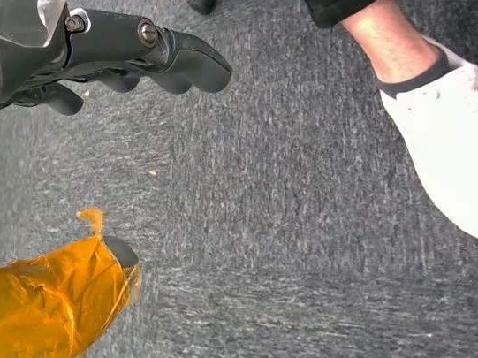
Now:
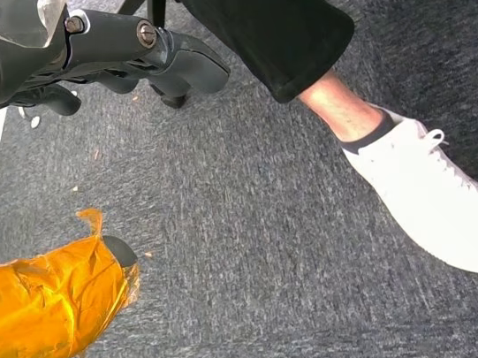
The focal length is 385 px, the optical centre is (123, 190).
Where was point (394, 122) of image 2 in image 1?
[449, 66]
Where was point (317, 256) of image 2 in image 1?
[324, 200]
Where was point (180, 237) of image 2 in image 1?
[187, 159]
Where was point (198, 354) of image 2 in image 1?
[187, 275]
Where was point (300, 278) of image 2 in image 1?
[301, 220]
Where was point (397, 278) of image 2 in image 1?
[401, 234]
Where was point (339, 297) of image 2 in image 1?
[336, 244]
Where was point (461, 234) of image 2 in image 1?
out of view
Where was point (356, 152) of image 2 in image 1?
[394, 96]
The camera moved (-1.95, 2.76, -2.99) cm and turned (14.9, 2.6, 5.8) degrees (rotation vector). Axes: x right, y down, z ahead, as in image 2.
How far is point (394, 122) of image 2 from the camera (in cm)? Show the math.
In image 1: (449, 66)
Lens distortion: too large to triangulate
Estimated depth ≈ 44.5 cm
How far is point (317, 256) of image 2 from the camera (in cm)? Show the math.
In image 1: (324, 200)
Lens distortion: small
With the camera's turn undone = (324, 200) rotated by (-14.9, -2.6, -5.8) degrees = (314, 281)
Disparity in y = 281 - 256 = 25 px
Pixels from centre = 281 - 190 = 91 px
Depth = (focal length · move down - pixels from centre · move ahead) / disparity = (385 · 2.76 - 91 · (-2.99)) / 25 = (1062.6 - (-272.09)) / 25 = 1334.69 / 25 = 53.4 cm
